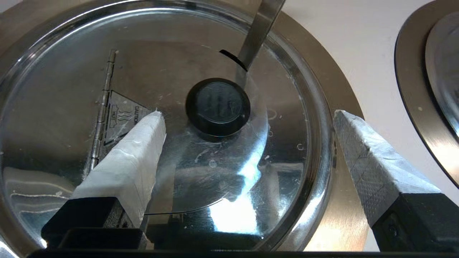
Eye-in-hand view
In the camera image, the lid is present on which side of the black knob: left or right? Left
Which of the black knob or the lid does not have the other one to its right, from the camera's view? The black knob
